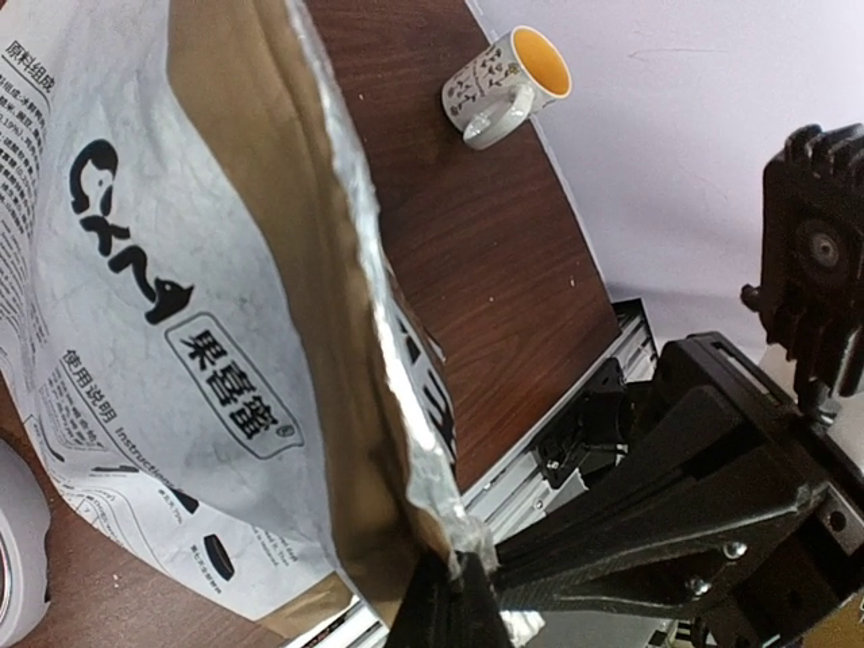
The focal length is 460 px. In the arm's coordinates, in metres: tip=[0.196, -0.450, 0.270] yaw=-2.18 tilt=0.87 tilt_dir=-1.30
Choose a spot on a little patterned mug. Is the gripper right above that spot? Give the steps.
Little patterned mug: pixel (506, 83)
Where the gripper would land: (231, 469)
Error right in the image ≈ 0.181 m
Error up in the image ≈ 0.349 m
Image right, in the arm's axes = (cos(yaw), sin(yaw)) = (cos(-2.18), sin(-2.18)) = (-0.572, -0.820)
Image up, in the arm's axes = (-sin(yaw), cos(yaw)) = (0.820, -0.572)
Move = error right × image right + error up × image up = 0.181 × (-0.572, -0.820) + 0.349 × (0.820, -0.572) = (0.183, -0.348) m
New position = tip + move = (0.196, -0.450) + (0.183, -0.348) = (0.379, -0.798) m
Distance to move = √(0.183² + (-0.348)²) = 0.393 m
Lined up (within 0.02 m)? 0.393 ≥ 0.02, so no
